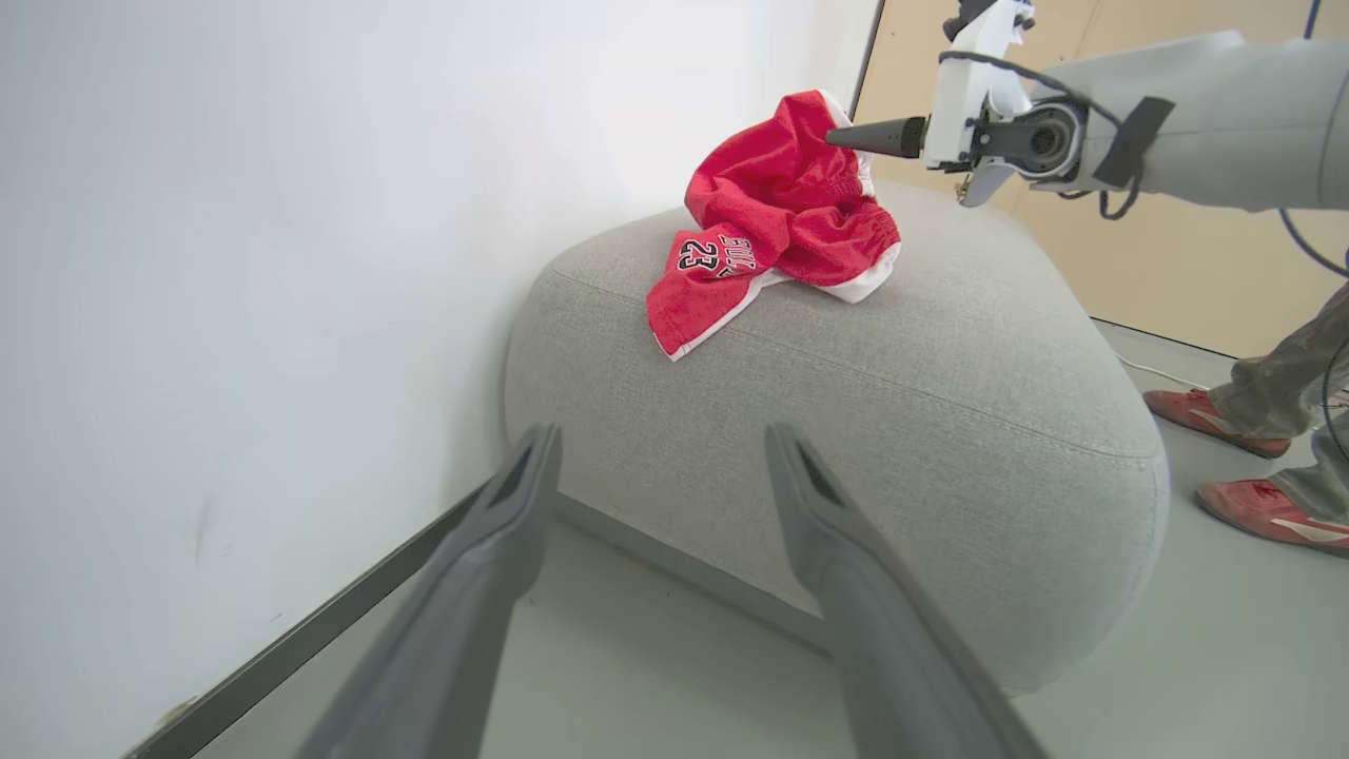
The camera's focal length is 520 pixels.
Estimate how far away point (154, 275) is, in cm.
27.6
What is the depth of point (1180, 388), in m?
1.27
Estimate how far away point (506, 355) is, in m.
0.58
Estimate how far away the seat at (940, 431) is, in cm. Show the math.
Physical span ≈ 52.4 cm
Edges: (531, 290), (1168, 510)
Apparent span = √((1168 − 531)² + (510 − 290)²) = 674 px
Distance from the camera = focal length × physical span / apparent span = 520 × 52.4 / 674 = 40.4 cm
